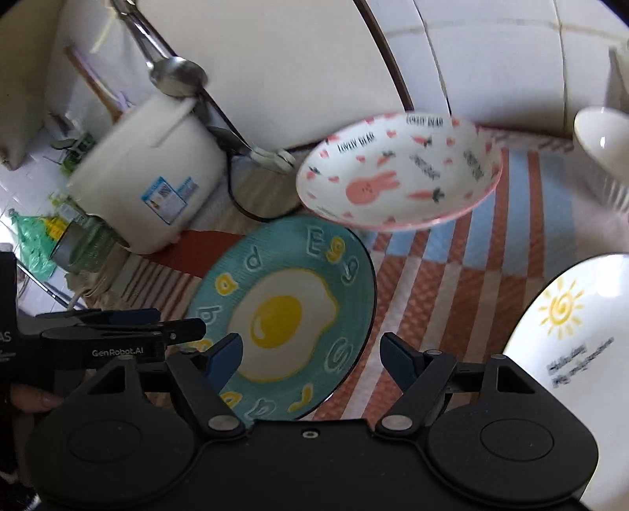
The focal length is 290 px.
1. What's the distance from my viewpoint to pixel 532,282?
approximately 0.165 metres
2. What's the distance from my viewpoint to pixel 116,193?
approximately 0.340 metres
3. What's the distance from my viewpoint to pixel 294,59?
approximately 0.283 metres
4. What's the distance from my viewpoint to pixel 493,374?
approximately 0.072 metres
5. What's the distance from my viewpoint to pixel 207,243?
approximately 0.394 metres
6. What's the distance from my viewpoint to pixel 87,136?
approximately 0.742 metres
7. Estimate depth: pixel 335,172.
approximately 0.303 metres
8. distance pixel 294,59 and pixel 87,136
approximately 0.932 metres
